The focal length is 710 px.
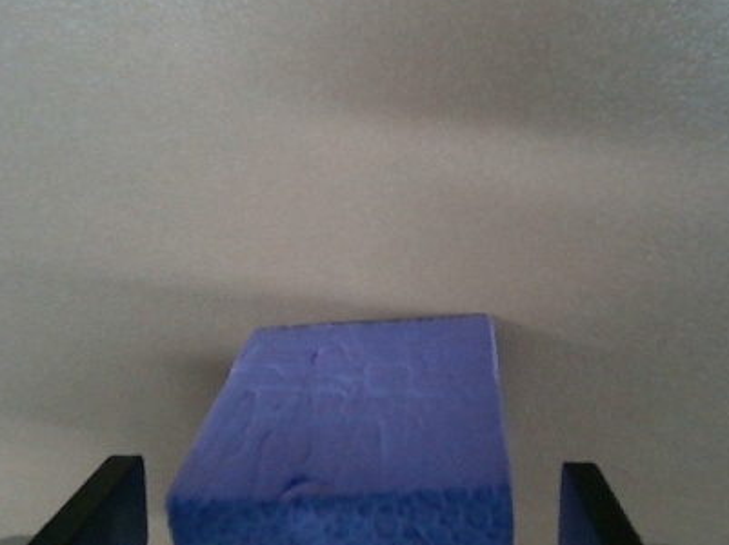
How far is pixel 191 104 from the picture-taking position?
6.10 inches

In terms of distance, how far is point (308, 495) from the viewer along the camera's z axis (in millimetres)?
120

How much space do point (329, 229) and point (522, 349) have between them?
56 mm

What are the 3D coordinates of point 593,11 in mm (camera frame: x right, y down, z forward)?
(47, -54, 140)

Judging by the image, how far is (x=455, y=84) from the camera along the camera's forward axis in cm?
14.9

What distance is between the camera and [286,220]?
0.540 feet

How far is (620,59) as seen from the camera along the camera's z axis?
0.14 meters

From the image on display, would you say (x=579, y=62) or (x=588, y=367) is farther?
(x=588, y=367)

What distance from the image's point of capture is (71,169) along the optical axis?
0.536 ft

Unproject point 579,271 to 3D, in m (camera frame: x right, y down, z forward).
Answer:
(0.051, 0.000, 0.164)

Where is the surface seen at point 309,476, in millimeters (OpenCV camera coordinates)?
(-9, 35, 124)

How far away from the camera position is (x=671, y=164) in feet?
0.50

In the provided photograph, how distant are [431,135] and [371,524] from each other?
0.08 meters

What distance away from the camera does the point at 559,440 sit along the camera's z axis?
0.602ft

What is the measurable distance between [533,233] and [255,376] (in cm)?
7.0

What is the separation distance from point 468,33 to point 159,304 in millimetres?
98

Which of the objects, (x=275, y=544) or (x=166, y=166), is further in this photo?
(x=166, y=166)

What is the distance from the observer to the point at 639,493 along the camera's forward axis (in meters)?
0.19

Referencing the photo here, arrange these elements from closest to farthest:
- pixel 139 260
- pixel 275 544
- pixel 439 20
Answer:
pixel 275 544, pixel 439 20, pixel 139 260

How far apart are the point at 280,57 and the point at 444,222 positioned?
0.169 feet

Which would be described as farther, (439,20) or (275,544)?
(439,20)

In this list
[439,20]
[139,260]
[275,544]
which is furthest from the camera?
[139,260]

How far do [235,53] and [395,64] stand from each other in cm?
3.4
